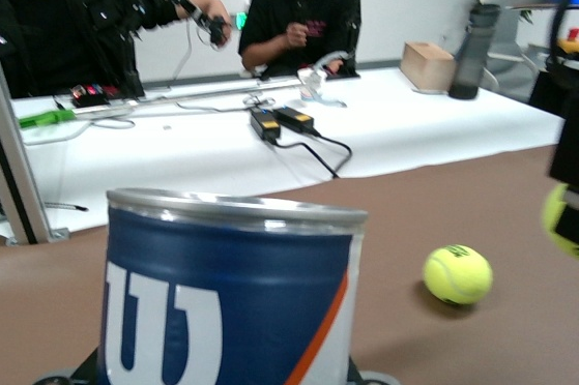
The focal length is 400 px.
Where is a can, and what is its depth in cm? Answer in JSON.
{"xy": [228, 303], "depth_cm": 8.9}
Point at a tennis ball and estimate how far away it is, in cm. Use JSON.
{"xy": [456, 270], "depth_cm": 43.6}
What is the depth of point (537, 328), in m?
0.436
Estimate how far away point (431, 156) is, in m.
0.806
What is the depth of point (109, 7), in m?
1.210
